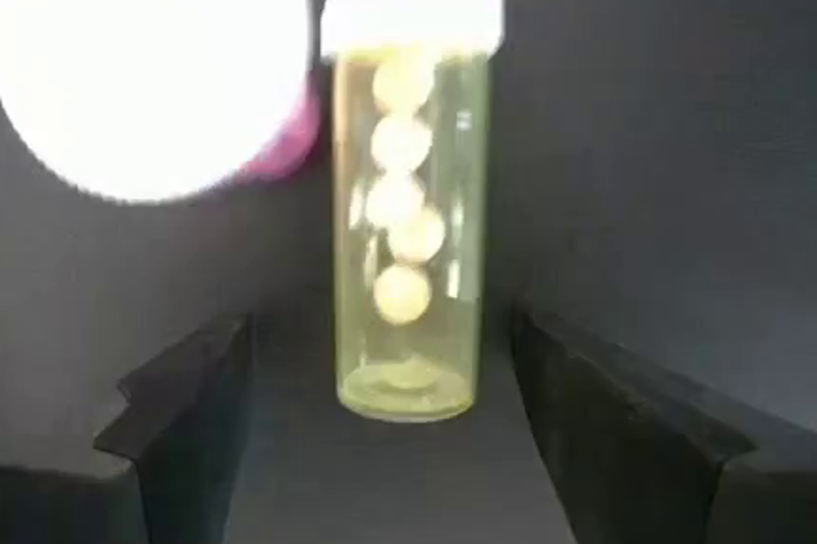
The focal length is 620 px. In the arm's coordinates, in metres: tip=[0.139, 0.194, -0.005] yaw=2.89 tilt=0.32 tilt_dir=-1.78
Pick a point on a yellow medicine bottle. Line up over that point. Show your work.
Yellow medicine bottle: at (414, 199)
Going straight down, the gripper lands at: (382, 342)
Error right in the picture ≈ 0.004 m
Error up in the picture ≈ 0.025 m
Picture right, in the arm's axes = (cos(yaw), sin(yaw)) = (cos(2.89), sin(2.89)) = (-0.969, 0.249)
Picture up, in the arm's axes = (-sin(yaw), cos(yaw)) = (-0.249, -0.969)
Move = error right * picture right + error up * picture up = 0.004 * (-0.969, 0.249) + 0.025 * (-0.249, -0.969) = (-0.010, -0.023) m
Target = tip + move = (0.139, 0.194) + (-0.010, -0.023) = (0.129, 0.171) m
Distance to move = sqrt((-0.010)^2 + (-0.023)^2) = 0.025 m
Lined up before moving (within 0.02 m)? 0.025 >= 0.02, so no
